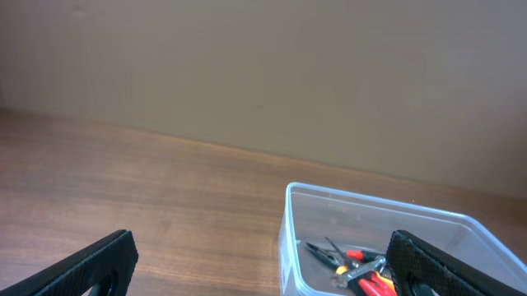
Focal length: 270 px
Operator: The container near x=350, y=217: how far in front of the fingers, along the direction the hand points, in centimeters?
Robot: Roughly 25.1 cm.
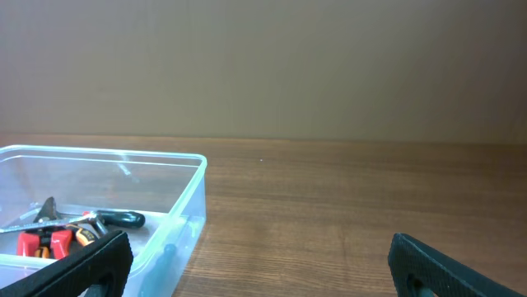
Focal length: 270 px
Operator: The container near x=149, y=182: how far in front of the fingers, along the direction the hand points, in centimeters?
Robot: Roughly 23.8 cm.
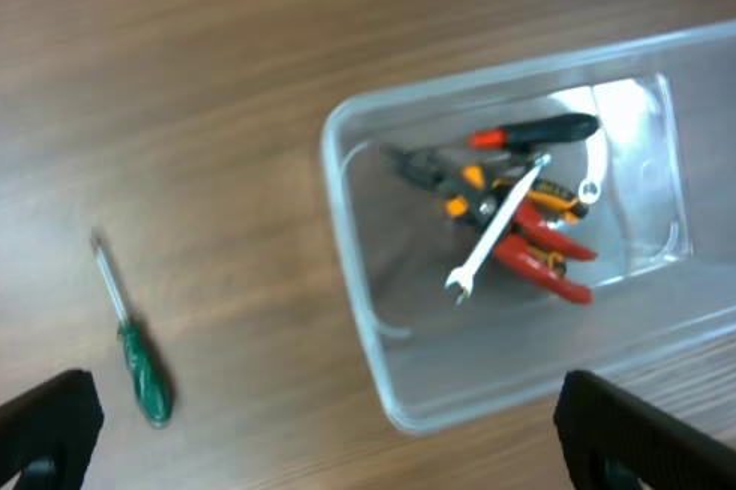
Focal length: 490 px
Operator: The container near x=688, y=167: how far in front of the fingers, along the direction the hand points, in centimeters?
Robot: Roughly 30.4 cm.
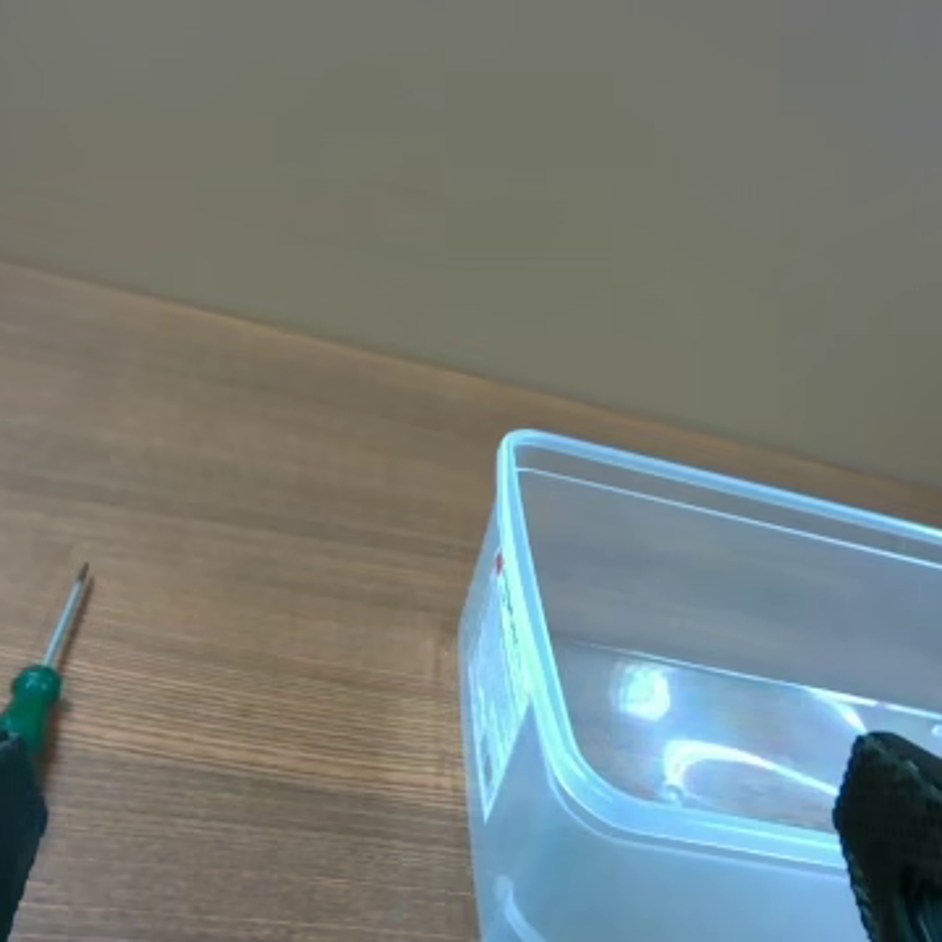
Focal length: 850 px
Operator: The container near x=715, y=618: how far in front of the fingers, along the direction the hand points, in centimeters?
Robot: Roughly 24.5 cm.
